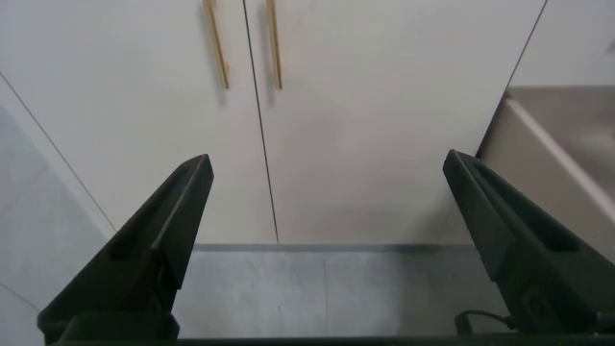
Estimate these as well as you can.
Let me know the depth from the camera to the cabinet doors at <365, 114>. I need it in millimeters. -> 544 millimeters
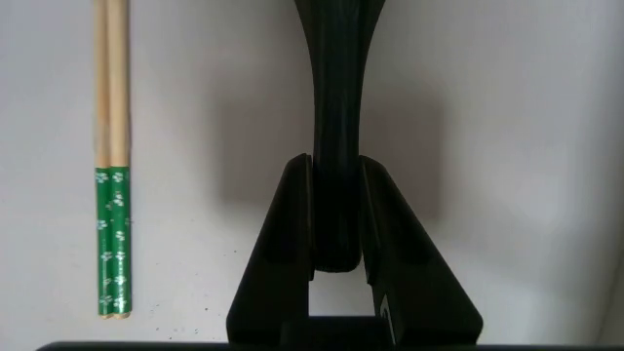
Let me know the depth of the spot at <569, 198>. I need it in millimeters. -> 151 millimeters
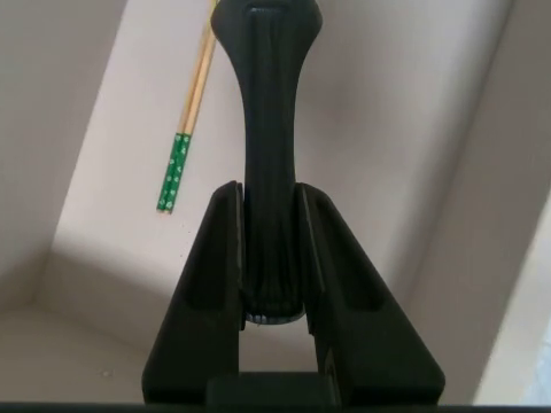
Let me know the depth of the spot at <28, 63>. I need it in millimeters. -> 259 millimeters
